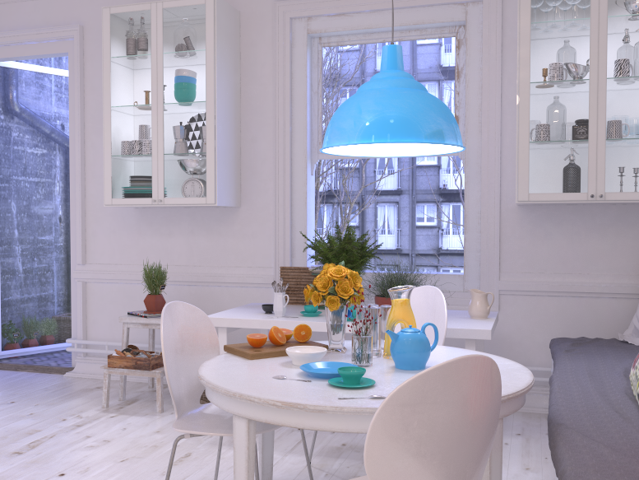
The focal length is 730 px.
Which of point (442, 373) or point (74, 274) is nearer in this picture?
point (442, 373)

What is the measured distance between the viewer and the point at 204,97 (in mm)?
4569

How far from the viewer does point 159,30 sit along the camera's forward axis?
15.2 feet

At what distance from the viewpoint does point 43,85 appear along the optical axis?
20.0ft

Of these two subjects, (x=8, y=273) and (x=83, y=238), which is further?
(x=8, y=273)

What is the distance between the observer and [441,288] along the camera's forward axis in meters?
4.62

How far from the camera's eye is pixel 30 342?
6.04 metres

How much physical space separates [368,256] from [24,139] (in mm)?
3348

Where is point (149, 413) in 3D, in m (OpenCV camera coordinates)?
(-1.01, 1.03, 4.27)

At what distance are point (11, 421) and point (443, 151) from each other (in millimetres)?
2849

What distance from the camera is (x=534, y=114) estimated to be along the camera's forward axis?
4.03 metres

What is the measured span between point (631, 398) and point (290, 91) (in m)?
2.97

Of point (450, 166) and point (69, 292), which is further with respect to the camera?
point (450, 166)

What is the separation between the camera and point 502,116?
445 centimetres

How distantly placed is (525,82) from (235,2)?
2.05 metres

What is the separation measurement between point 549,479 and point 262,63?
122 inches

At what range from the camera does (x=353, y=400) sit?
2.05 metres

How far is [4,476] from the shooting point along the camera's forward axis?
3192mm

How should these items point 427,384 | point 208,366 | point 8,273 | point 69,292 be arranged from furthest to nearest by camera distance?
point 69,292, point 8,273, point 208,366, point 427,384

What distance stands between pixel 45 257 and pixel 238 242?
2147mm

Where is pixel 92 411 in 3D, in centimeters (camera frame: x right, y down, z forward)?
(-136, 103, 432)

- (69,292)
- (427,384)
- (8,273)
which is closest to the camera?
(427,384)

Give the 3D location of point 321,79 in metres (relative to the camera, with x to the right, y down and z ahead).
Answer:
(0.02, -1.08, 4.91)
